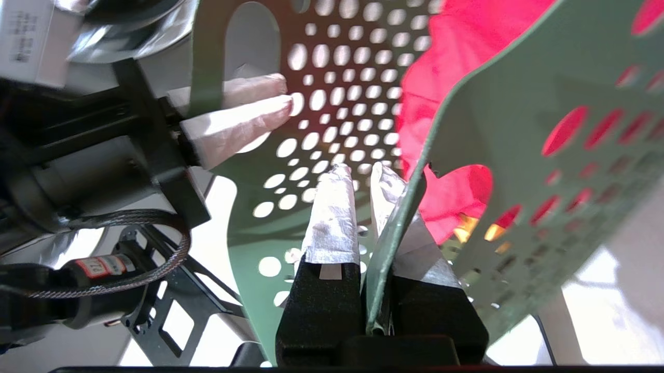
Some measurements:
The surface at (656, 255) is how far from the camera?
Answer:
59.7 cm
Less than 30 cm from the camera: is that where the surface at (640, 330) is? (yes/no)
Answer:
No
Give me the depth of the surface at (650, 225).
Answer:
60.7 cm
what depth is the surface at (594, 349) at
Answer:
62.9 cm
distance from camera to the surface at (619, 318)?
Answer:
61.5 cm
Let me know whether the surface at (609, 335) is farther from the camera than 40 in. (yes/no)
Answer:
No
